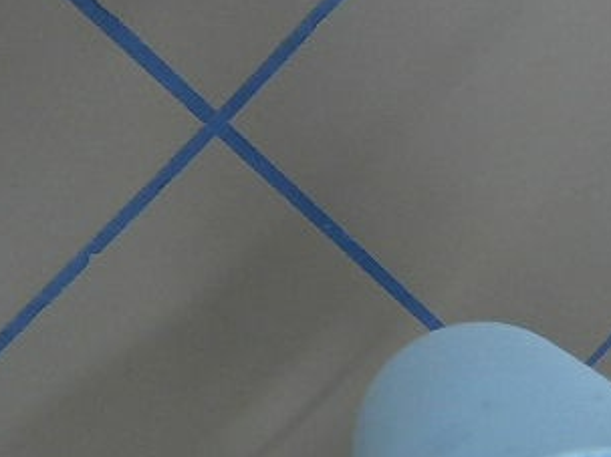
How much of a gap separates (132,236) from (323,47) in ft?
0.507

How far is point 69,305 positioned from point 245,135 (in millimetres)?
139

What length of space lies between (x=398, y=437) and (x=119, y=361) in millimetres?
351

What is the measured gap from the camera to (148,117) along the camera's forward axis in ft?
1.668

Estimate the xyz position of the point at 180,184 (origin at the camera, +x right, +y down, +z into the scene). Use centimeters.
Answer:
(-7.1, -2.5, 53.5)

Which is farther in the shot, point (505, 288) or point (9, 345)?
point (505, 288)

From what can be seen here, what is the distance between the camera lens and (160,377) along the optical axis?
590mm

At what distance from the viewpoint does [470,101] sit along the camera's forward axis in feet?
1.955

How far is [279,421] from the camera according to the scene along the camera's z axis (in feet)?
2.129

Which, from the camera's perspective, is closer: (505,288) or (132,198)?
(132,198)

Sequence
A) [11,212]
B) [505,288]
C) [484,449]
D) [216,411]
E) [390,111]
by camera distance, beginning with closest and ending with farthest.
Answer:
[484,449] < [11,212] < [390,111] < [216,411] < [505,288]

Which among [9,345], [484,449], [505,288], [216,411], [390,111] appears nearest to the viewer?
[484,449]

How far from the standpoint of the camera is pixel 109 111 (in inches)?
19.60

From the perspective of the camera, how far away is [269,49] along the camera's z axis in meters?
0.520

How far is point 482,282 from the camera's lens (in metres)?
0.672

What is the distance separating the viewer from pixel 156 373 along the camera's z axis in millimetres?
588

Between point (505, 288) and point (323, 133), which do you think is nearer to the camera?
point (323, 133)

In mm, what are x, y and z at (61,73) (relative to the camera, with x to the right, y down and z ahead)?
(-126, -80, 478)

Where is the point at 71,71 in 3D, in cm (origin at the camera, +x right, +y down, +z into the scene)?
(-12.1, -8.1, 47.9)

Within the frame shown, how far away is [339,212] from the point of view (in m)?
0.592

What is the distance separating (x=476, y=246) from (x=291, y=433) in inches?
7.14

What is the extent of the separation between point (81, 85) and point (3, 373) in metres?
0.176

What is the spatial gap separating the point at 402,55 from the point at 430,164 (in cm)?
8.1
